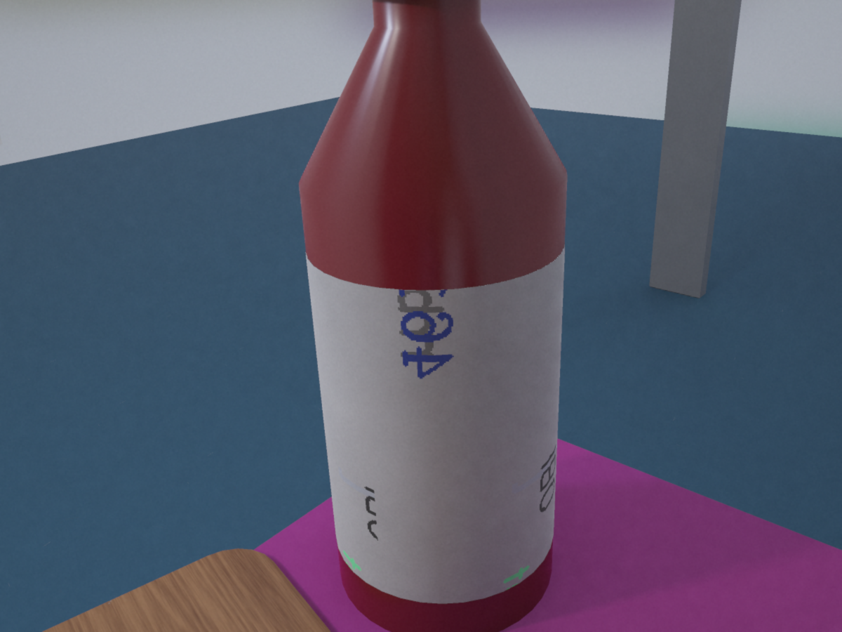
In this photo, of the point at (x=205, y=206) and the point at (x=373, y=153), the more distant one is the point at (x=205, y=206).
The distance from the camera to the point at (x=217, y=350) minus the distance to the point at (x=343, y=369) comes out to 178.7 centimeters.
Looking through the camera, the point at (x=532, y=134) is about 18.5 centimeters away.
From the lens, the point at (x=616, y=326) is about 201.7 centimeters away.
The camera sees the point at (x=327, y=216) at a depth of 18.3 centimeters.
From the point at (x=532, y=134) to the point at (x=327, y=216) it is 5.3 centimeters.
The real-world distance between the point at (x=217, y=350) and the point at (x=616, y=326) is approximately 103.3 centimeters.
